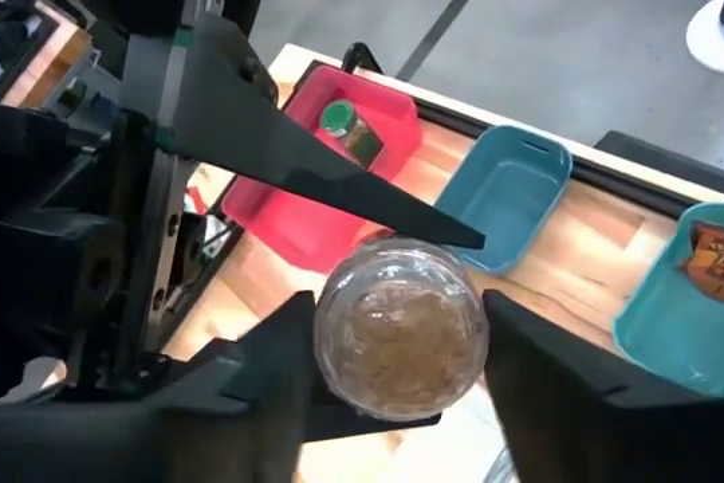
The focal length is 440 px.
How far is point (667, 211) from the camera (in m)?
0.421
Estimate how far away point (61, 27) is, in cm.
124.9
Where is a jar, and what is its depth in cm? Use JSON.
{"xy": [400, 315], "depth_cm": 8.7}
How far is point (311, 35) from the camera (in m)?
2.114
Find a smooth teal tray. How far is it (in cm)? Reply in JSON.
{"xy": [712, 344], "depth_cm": 37.6}
